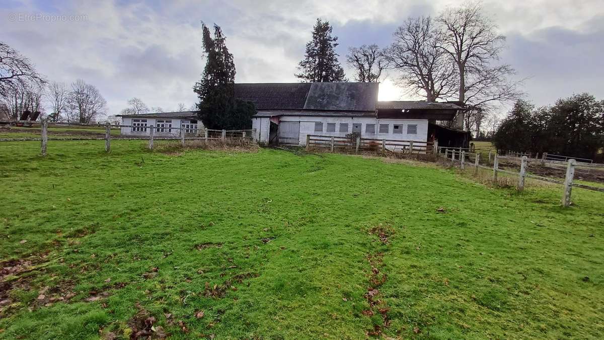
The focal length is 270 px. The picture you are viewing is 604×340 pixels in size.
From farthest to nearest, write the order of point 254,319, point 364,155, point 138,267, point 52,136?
point 364,155
point 52,136
point 138,267
point 254,319

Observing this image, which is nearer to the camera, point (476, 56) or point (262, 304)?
point (262, 304)

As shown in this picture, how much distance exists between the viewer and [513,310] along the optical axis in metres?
3.25

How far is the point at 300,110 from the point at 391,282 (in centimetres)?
2714

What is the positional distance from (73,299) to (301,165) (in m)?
10.0

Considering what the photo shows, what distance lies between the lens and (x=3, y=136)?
15266mm

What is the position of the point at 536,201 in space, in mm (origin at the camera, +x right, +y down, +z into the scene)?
(6801, 904, 7949)

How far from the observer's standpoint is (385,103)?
2766 centimetres

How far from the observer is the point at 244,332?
2.81m

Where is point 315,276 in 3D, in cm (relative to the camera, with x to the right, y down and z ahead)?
(19, 147, 379)

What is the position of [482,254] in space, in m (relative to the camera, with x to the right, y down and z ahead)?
(3.00, 1.40, 4.57)

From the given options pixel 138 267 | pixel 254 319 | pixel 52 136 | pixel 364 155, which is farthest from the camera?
pixel 364 155

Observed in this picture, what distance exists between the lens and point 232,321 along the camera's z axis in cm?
296

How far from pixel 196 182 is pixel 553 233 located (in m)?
8.87

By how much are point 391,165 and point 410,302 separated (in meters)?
11.6

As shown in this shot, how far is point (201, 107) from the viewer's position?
22.9 m

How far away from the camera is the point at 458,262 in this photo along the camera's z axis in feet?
14.0

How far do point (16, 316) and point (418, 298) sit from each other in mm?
4498

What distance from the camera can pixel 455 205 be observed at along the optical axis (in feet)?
24.0

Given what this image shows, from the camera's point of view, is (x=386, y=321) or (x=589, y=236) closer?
(x=386, y=321)

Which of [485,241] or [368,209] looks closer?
[485,241]

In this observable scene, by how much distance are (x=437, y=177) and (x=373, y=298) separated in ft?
31.7

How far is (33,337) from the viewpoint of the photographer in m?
2.65
